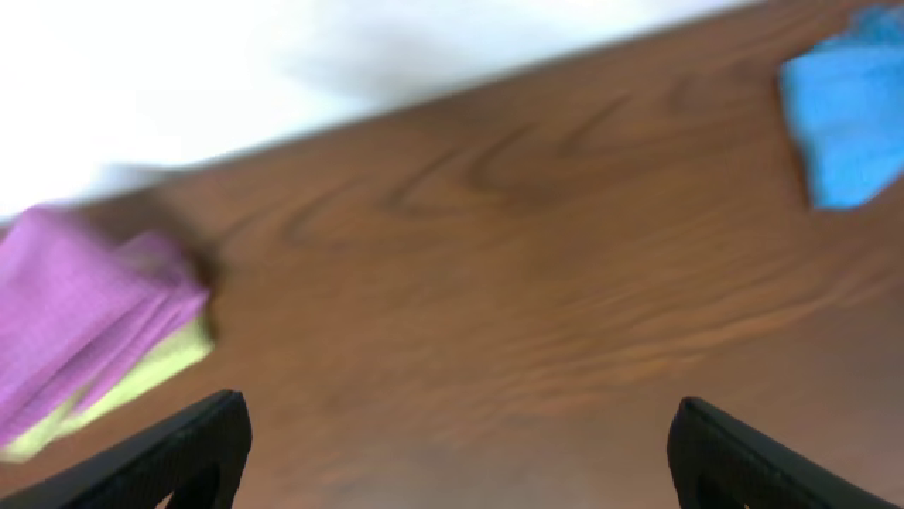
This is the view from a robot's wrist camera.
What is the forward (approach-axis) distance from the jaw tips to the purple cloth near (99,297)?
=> Something like 22.8 centimetres.
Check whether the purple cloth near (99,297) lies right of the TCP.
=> No
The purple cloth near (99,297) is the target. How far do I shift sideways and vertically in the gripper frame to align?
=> It's 27.4 centimetres to the left and 11.1 centimetres down.
